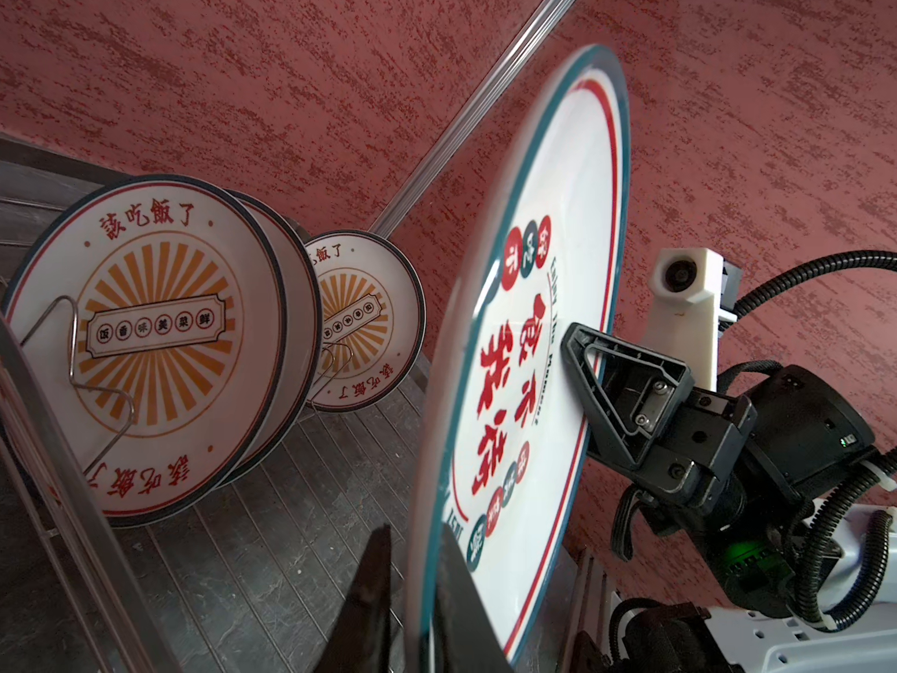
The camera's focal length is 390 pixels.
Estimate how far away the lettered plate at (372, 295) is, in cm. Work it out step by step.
True size ≈ 17.1 cm
Edge pixels: (364, 232), (368, 404)
Size in the image = sqrt((368 - 364)^2 + (404 - 232)^2) = 172 px
Distance = focal length * true size / size in the image = 390 * 17.1 / 172 = 38.8 cm
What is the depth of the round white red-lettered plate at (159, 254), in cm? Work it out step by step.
True size ≈ 17.9 cm
Edge pixels: (94, 192), (230, 468)
Size in the image = sqrt((230 - 94)^2 + (468 - 192)^2) = 308 px
Distance = focal length * true size / size in the image = 390 * 17.9 / 308 = 22.7 cm
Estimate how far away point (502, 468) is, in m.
0.15
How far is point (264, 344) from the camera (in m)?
0.22
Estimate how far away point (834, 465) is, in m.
0.24
